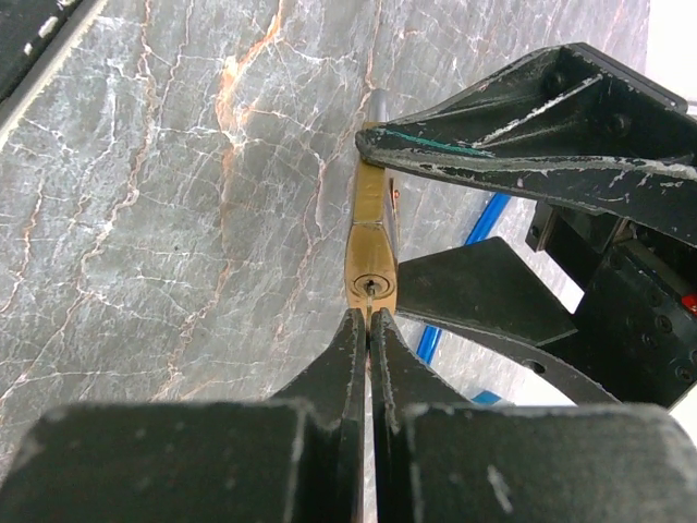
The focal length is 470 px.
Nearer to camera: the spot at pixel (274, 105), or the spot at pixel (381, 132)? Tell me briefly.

The spot at pixel (381, 132) is closer to the camera.

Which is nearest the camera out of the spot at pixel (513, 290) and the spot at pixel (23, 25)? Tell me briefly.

The spot at pixel (23, 25), by the look of it.

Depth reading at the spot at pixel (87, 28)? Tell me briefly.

Roughly 5.5 inches from the viewpoint.

